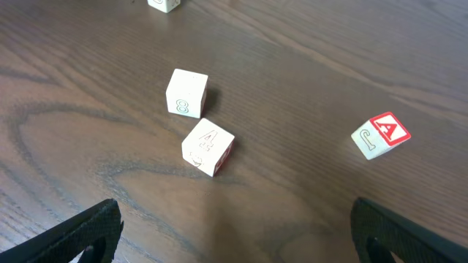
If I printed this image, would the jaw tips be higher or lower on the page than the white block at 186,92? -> Lower
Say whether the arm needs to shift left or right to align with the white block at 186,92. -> Left
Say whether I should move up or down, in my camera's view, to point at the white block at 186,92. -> Up
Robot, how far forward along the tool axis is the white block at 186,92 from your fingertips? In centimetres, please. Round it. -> About 12 cm
